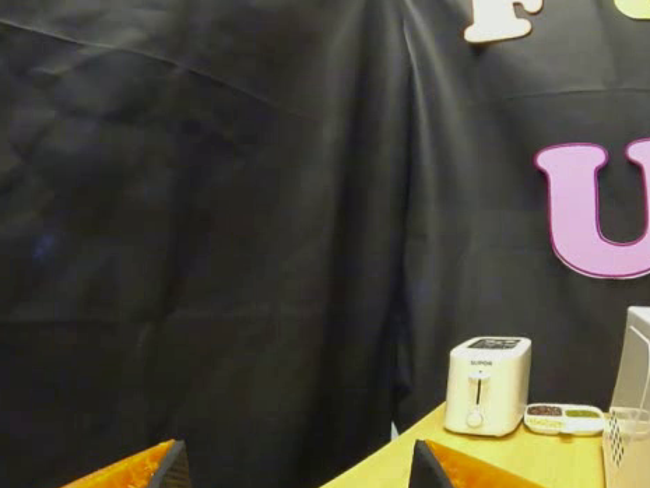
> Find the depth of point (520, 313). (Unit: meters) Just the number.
0.854
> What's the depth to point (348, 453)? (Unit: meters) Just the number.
0.802
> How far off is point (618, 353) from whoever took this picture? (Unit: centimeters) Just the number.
71.4
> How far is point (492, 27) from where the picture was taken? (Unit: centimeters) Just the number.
94.6
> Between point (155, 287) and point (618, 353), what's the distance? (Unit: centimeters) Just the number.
82.5
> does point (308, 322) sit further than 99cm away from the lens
No.
